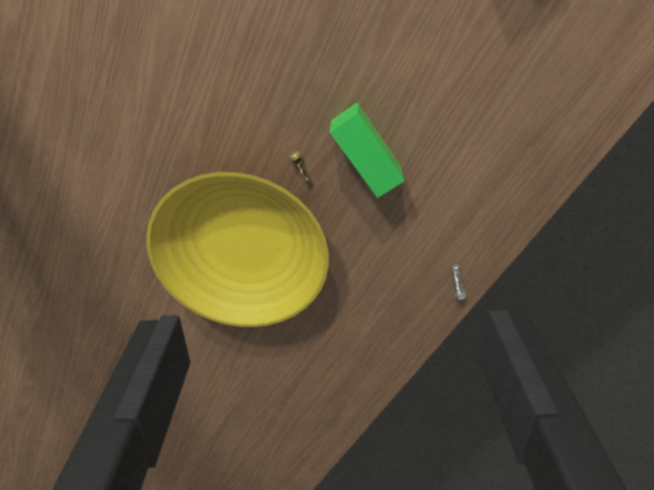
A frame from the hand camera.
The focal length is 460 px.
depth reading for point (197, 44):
34.0 centimetres
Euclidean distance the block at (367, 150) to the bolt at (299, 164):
6.2 centimetres
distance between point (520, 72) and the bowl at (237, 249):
27.4 centimetres
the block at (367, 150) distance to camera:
34.4 centimetres
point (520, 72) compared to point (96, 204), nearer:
point (520, 72)
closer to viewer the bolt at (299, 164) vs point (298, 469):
the bolt at (299, 164)
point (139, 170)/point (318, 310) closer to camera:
point (139, 170)
